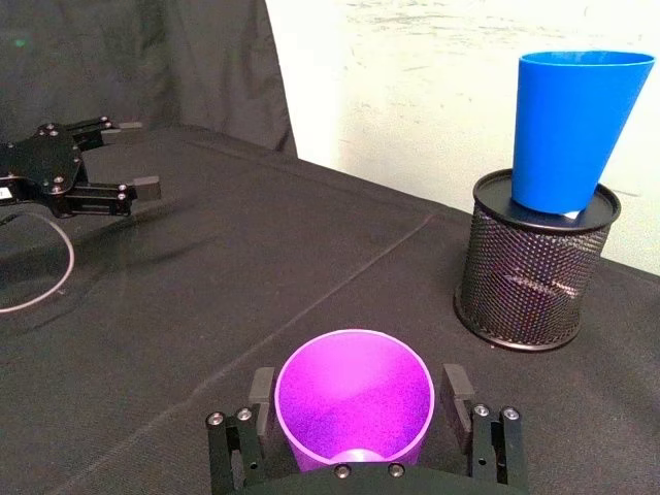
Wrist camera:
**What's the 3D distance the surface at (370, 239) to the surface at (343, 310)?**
11 cm.

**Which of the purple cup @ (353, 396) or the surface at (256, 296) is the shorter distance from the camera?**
The purple cup @ (353, 396).

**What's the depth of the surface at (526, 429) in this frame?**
23 cm.

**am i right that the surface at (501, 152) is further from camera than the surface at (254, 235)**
Yes.

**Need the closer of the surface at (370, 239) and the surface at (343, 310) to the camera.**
The surface at (343, 310).

